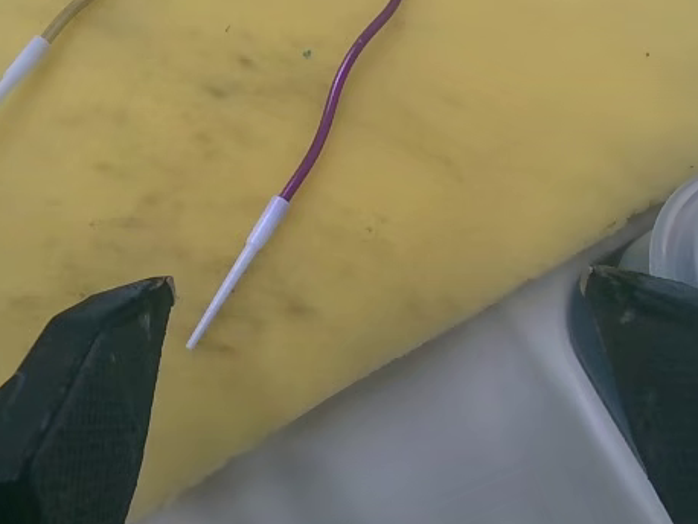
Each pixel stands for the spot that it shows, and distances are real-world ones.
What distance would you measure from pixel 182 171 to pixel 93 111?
1.21 inches

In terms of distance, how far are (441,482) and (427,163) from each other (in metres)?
0.09

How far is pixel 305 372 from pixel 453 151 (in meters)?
0.07

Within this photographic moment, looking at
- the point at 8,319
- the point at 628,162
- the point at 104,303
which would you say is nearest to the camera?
the point at 104,303

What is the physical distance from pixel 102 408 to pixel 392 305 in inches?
3.65

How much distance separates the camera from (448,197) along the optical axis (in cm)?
16.5

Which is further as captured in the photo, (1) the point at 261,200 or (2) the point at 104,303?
(1) the point at 261,200

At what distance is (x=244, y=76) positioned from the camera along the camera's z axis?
0.17 metres

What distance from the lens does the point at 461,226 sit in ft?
0.54

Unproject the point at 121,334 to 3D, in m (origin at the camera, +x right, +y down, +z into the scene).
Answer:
(-0.030, 0.010, 0.079)

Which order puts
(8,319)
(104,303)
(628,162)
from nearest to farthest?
1. (104,303)
2. (8,319)
3. (628,162)

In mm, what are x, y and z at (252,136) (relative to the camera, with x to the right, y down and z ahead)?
(-27, -35, 164)

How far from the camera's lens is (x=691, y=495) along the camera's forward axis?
0.08m

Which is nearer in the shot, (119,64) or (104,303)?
(104,303)

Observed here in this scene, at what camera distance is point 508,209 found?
0.17 m

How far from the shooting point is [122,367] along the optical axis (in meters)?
0.08

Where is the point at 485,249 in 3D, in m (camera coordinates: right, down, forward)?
(0.037, -0.004, 0.163)

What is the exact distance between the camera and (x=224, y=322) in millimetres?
149

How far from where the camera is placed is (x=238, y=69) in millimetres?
169

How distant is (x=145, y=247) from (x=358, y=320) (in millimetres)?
58

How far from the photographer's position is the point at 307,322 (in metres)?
0.15

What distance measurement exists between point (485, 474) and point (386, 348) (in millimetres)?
44
